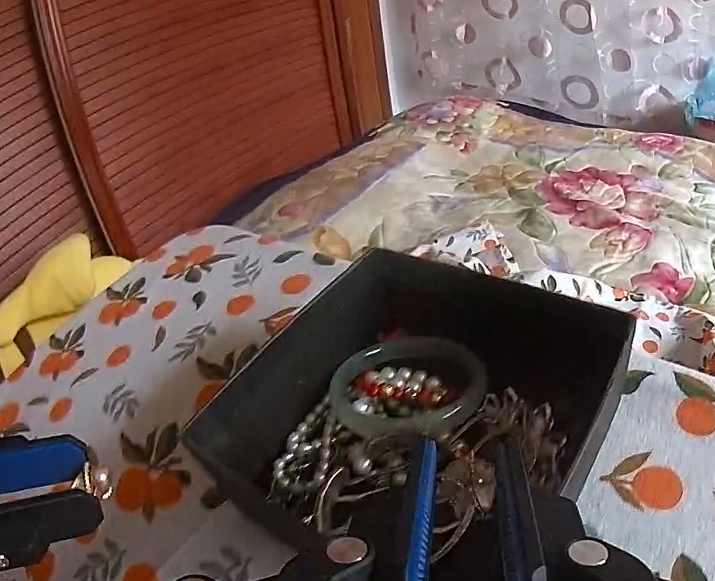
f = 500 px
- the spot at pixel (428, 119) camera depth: 128.2 cm.
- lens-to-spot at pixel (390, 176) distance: 104.7 cm.
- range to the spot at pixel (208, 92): 97.3 cm.
